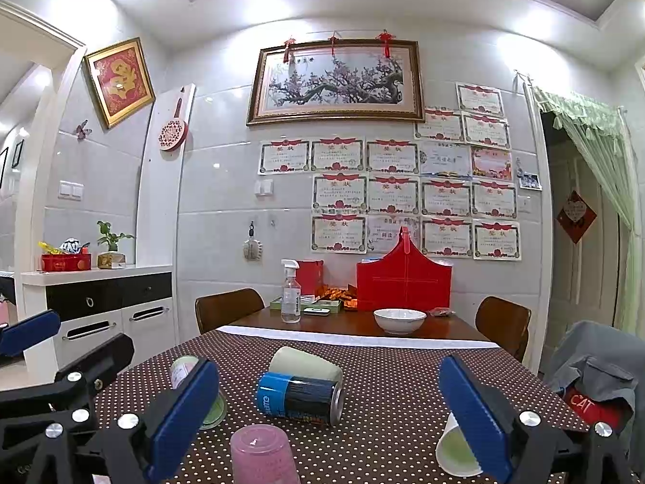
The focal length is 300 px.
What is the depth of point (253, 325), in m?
0.965
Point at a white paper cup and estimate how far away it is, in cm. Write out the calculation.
Pixel: (288, 360)
Edges: (272, 358), (342, 371)
Apparent size = √((342 − 272)² + (371 − 358)²) = 71 px
Actual size ≈ 11.5 cm
Depth = focal length × actual size ÷ apparent size = 300 × 11.5 ÷ 71 = 48.6 cm
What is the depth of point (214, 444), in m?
0.315
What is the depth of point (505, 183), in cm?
133.3
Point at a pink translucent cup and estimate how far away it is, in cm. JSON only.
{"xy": [267, 479], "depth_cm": 22.1}
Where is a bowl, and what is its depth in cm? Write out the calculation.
Pixel: (395, 320)
Edges: (376, 321), (423, 321)
Apparent size = 423 − 376 = 47 px
Actual size ≈ 14.8 cm
Depth = focal length × actual size ÷ apparent size = 300 × 14.8 ÷ 47 = 94.5 cm
